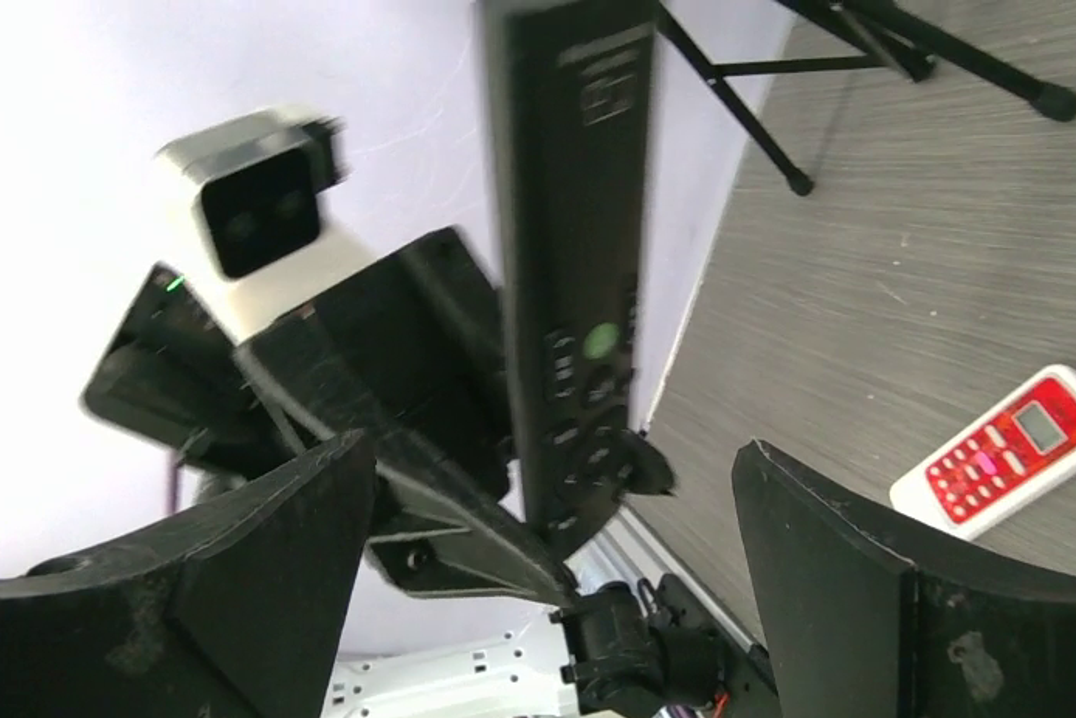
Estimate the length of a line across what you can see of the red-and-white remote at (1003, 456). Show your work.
Actual size ~ 5.3 cm
Edge pixels: (976, 420), (1035, 498)
Size in pixels = sqrt((1035 - 976)**2 + (498 - 420)**2) = 98 px
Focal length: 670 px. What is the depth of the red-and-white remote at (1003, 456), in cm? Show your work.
Distance from the camera = focal length * actual size / size in pixels = 670 * 5.3 / 98 = 36.2 cm
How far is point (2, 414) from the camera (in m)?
0.606
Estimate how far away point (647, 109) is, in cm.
12.0
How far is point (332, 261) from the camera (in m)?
0.239
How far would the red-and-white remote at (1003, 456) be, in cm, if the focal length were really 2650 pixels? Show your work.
Distance from the camera = focal length * actual size / size in pixels = 2650 * 5.3 / 98 = 143.3 cm
